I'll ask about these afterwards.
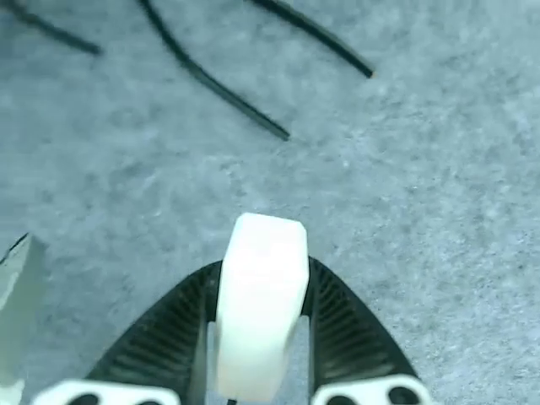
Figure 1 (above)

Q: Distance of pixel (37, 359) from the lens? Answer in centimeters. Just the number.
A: 23.4
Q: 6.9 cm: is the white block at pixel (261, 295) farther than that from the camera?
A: yes
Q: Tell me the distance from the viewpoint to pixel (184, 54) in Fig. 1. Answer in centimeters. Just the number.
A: 16.4
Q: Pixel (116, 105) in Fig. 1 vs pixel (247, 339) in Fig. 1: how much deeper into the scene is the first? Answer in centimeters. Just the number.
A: 7.2
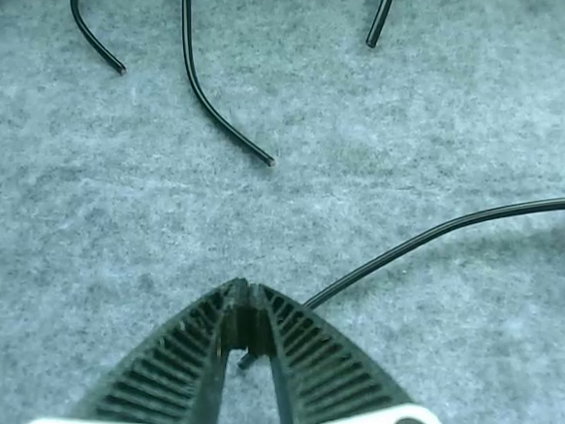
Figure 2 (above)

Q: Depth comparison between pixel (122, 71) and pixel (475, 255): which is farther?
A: pixel (122, 71)
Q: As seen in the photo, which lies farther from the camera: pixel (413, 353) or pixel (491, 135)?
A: pixel (491, 135)
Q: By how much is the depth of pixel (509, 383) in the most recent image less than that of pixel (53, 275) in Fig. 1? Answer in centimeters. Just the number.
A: 7.2
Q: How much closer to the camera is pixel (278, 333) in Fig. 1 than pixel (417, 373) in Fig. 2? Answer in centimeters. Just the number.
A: 4.0
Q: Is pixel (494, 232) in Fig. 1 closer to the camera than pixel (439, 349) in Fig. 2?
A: no
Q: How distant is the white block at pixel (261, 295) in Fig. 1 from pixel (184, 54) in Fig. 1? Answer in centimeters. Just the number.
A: 11.6
